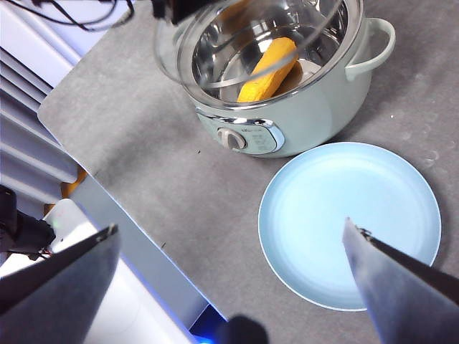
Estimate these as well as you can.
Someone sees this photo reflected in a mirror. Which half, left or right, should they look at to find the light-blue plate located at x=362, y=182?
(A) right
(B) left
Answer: B
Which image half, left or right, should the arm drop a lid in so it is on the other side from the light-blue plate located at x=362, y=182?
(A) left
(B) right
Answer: A
